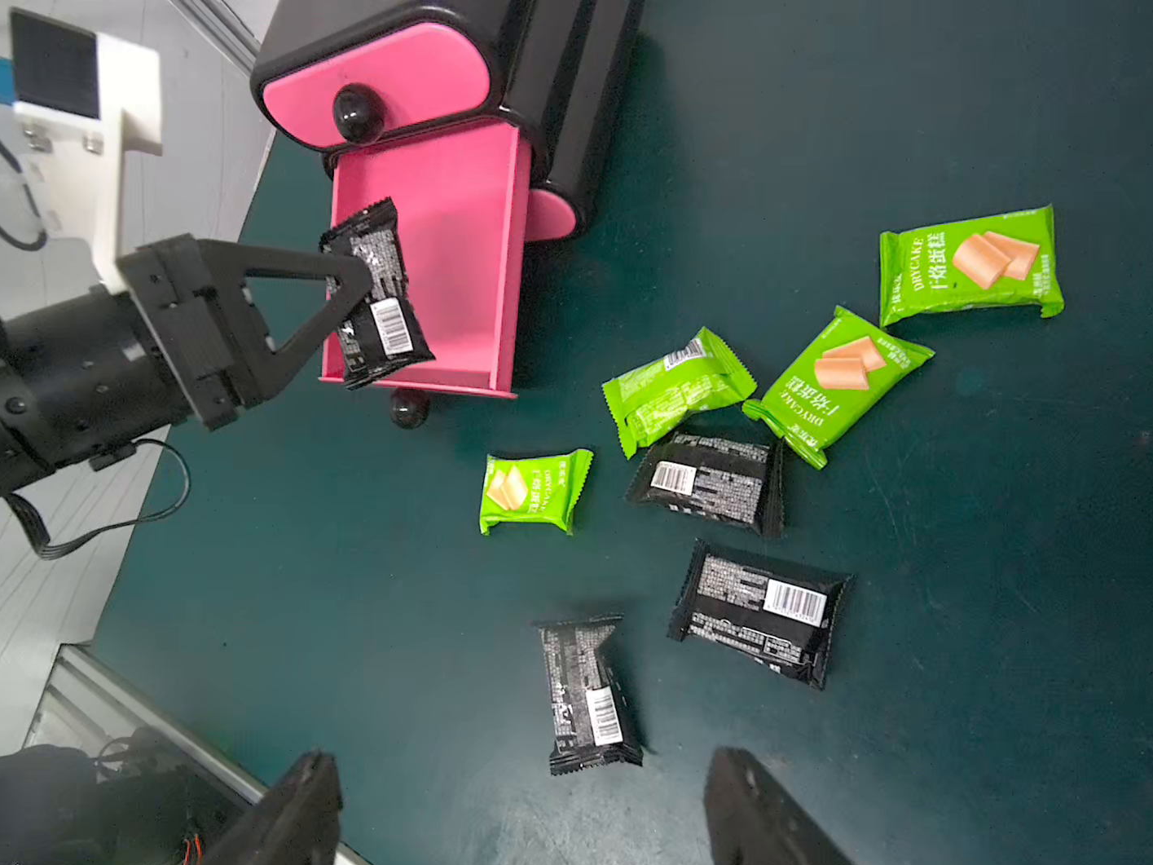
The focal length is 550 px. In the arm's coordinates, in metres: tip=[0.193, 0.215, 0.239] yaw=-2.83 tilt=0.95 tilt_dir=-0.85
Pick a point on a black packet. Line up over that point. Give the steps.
Black packet: pixel (757, 602)
Spot straight below the gripper: (732, 743)
Gap right in the picture ≈ 0.024 m
Gap up in the picture ≈ 0.064 m
Picture right, in the arm's axes = (cos(yaw), sin(yaw)) = (cos(-2.83), sin(-2.83)) = (-0.952, -0.307)
Picture up, in the arm's axes = (-sin(yaw), cos(yaw)) = (0.307, -0.952)
Move = gap right · picture right + gap up · picture up = 0.024 · (-0.952, -0.307) + 0.064 · (0.307, -0.952) = (-0.003, -0.068) m
Goal = tip + move = (0.193, 0.215) + (-0.003, -0.068) = (0.190, 0.147) m
Length of the move = √((-0.003)² + (-0.068)²) = 0.068 m
Already lined up (within 0.02 m)? 0.068 ≥ 0.02, so no
